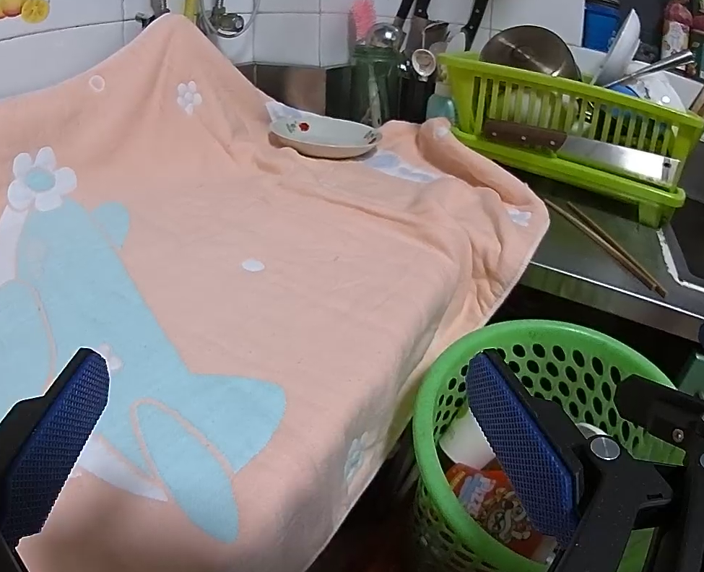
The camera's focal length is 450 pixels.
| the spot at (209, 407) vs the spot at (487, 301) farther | The spot at (487, 301) |
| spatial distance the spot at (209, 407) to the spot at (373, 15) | 80.1 cm |
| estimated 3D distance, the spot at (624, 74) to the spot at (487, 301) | 45.5 cm |
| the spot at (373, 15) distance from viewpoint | 76.6 cm |
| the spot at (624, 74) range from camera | 55.3 cm |
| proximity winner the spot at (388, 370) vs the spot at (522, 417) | The spot at (522, 417) |
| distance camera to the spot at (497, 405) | 9.9 cm |
